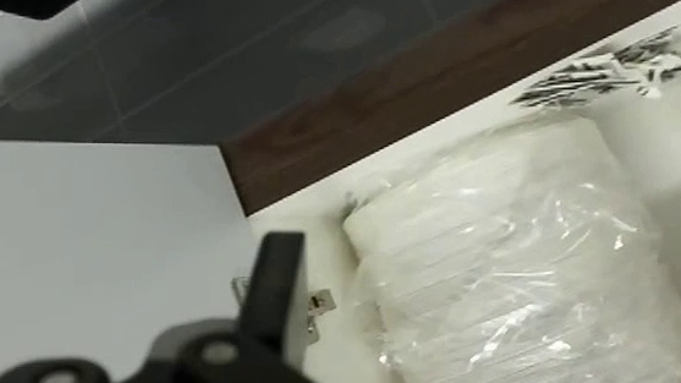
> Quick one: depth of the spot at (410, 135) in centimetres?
59.3
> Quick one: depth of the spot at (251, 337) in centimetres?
12.3
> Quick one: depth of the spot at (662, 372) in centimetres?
63.8
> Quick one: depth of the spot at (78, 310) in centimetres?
45.9
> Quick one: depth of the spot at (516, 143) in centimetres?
64.9
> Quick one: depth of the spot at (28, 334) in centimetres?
42.4
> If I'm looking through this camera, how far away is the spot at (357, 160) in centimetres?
60.9
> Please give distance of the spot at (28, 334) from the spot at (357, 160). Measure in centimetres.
25.8
